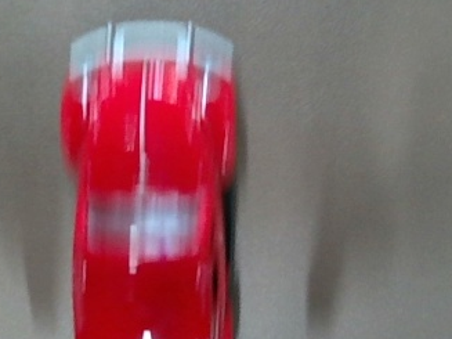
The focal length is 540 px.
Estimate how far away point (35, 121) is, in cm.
14.1
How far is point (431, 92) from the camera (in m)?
0.14
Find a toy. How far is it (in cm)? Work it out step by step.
Position in the image: (148, 112)
Edge pixels: (75, 234), (226, 234)
Span in pixels = 226 - 75 = 151 px
True span ≈ 3.8 cm
Distance from the camera = focal length * true span / span in pixels = 540 * 3.8 / 151 = 13.6 cm
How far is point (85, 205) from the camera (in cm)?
13.3
